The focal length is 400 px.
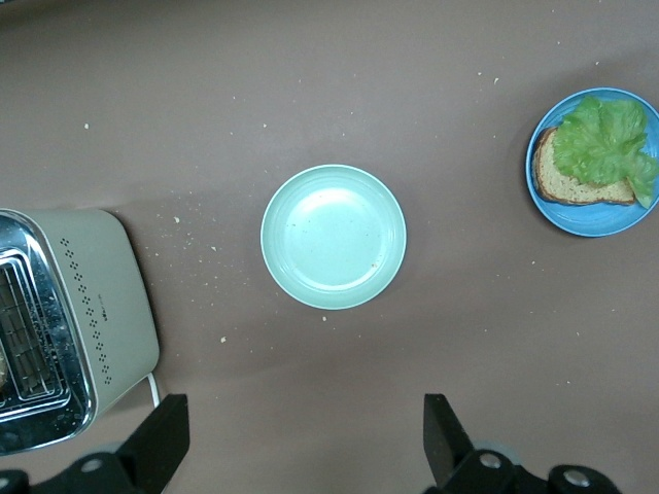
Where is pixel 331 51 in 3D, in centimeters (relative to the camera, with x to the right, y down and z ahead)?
(-0.2, -26.9, 53.6)

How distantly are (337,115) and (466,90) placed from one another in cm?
18.1

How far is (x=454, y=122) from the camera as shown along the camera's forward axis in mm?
548

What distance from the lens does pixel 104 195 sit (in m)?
0.55

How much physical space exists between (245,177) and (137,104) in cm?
17.6

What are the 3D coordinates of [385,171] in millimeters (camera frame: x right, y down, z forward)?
(73, -111, 555)

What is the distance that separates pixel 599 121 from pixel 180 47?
567mm

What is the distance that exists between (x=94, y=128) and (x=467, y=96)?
0.52 metres

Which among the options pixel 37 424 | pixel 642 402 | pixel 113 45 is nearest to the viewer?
pixel 37 424

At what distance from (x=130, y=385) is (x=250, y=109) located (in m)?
0.39

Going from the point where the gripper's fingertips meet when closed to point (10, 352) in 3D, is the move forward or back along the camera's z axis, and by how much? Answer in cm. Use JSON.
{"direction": "forward", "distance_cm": 22.9}

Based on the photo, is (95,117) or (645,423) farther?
(645,423)

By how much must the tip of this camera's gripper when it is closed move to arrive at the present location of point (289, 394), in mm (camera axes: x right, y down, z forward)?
(-53, 150, 424)

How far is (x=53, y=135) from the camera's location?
1.785 feet

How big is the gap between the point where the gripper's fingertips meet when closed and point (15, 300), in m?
0.37

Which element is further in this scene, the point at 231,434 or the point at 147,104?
the point at 231,434

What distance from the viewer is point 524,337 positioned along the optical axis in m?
0.58

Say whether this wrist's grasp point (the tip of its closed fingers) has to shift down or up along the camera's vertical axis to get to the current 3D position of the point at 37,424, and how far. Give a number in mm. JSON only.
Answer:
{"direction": "down", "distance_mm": 113}

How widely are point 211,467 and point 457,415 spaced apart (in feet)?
1.25

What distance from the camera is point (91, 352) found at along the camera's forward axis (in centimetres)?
41.2

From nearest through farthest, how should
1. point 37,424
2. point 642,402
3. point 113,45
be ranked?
point 37,424, point 113,45, point 642,402

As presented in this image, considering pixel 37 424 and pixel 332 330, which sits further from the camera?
pixel 332 330

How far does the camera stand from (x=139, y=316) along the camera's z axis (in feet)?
1.72

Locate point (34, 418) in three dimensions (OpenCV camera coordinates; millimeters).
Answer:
(-301, 169, 399)

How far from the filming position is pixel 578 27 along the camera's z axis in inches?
21.14

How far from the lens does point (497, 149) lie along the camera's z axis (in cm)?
55.3

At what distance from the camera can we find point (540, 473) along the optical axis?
60.4 centimetres
